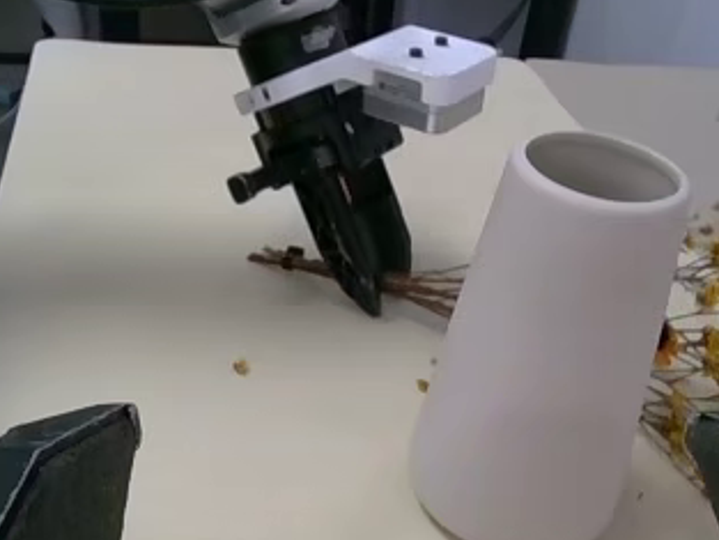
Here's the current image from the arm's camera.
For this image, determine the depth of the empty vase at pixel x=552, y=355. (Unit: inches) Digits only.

11.2

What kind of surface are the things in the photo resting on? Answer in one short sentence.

They are resting on a smooth, pale tabletop.

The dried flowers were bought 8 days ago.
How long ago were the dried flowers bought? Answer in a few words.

8 days ago

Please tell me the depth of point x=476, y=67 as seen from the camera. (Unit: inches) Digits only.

15.4

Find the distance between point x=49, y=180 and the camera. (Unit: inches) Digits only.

21.0

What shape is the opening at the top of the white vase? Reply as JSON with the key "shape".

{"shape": "round"}

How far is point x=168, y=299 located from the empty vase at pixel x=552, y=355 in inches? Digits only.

8.8

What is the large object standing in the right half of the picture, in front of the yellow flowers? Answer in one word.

Vase

